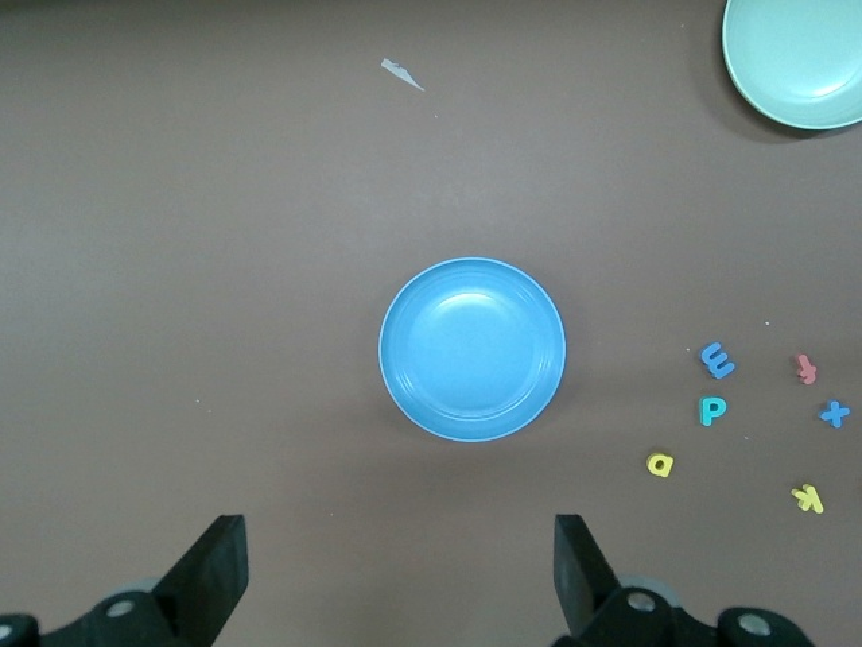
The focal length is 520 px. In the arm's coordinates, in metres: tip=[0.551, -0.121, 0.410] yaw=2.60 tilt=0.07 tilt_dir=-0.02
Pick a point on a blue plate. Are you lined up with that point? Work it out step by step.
Blue plate: at (473, 349)
Where the gripper would land: (448, 340)
Offset right in the image ≈ 0.026 m
Offset up in the image ≈ -0.011 m
Image right, in the arm's axes = (cos(yaw), sin(yaw)) = (cos(2.60), sin(2.60)) = (-0.857, 0.516)
Image up, in the arm's axes = (-sin(yaw), cos(yaw)) = (-0.516, -0.857)
Move = offset right × image right + offset up × image up = 0.026 × (-0.857, 0.516) + (-0.011) × (-0.516, -0.857) = (-0.017, 0.023) m
Target = tip + move = (0.551, -0.121) + (-0.017, 0.023) = (0.534, -0.098) m
Length of the move = √((-0.017)² + 0.023²) = 0.029 m
Lined up (within 0.02 m)? 0.029 ≥ 0.02, so no
